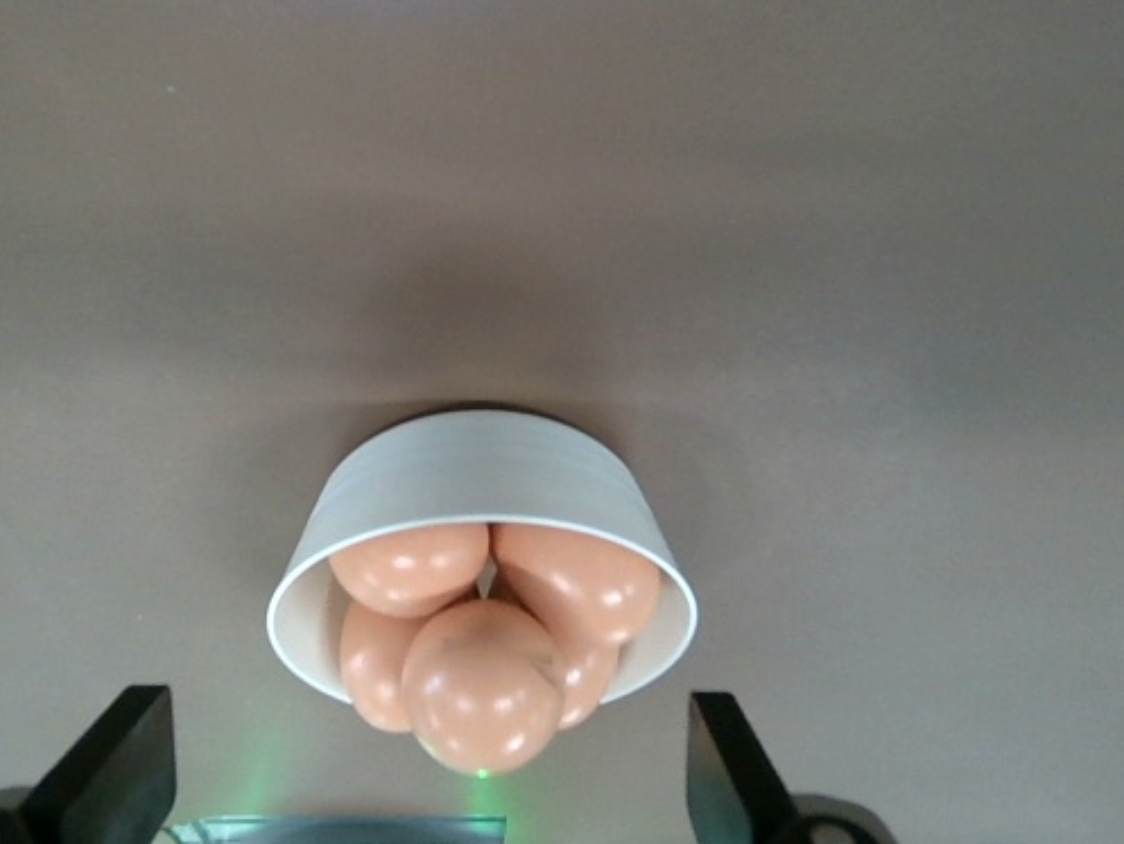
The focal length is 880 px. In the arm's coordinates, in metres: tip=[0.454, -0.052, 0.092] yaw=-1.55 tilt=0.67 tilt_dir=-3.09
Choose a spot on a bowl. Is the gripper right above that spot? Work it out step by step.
Bowl: at (489, 469)
Spot straight below the gripper: (438, 498)
Gap right in the picture ≈ 0.012 m
Gap up in the picture ≈ -0.006 m (measured parallel to the ground, though from here the point appears above the landing spot)
Picture right, in the arm's axes = (cos(yaw), sin(yaw)) = (cos(-1.55), sin(-1.55)) = (0.021, -1.000)
Picture up, in the arm's axes = (-sin(yaw), cos(yaw)) = (1.000, 0.021)
Move = gap right × picture right + gap up × picture up = 0.012 × (0.021, -1.000) + (-0.006) × (1.000, 0.021) = (-0.006, -0.012) m
New position = tip + move = (0.454, -0.052) + (-0.006, -0.012) = (0.448, -0.064) m
Distance to move = √((-0.006)² + (-0.012)²) = 0.013 m
Lined up (within 0.02 m)? 0.013 < 0.02, so yes
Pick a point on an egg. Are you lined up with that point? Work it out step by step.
Egg: at (482, 684)
Spot straight below the gripper: (438, 498)
Gap right in the picture ≈ 0.009 m
Gap up in the picture ≈ -0.038 m
Picture right, in the arm's axes = (cos(yaw), sin(yaw)) = (cos(-1.55), sin(-1.55)) = (0.021, -1.000)
Picture up, in the arm's axes = (-sin(yaw), cos(yaw)) = (1.000, 0.021)
Move = gap right × picture right + gap up × picture up = 0.009 × (0.021, -1.000) + (-0.038) × (1.000, 0.021) = (-0.038, -0.010) m
New position = tip + move = (0.454, -0.052) + (-0.038, -0.010) = (0.416, -0.062) m
Distance to move = √((-0.038)² + (-0.010)²) = 0.039 m
Lined up (within 0.02 m)? 0.039 ≥ 0.02, so no
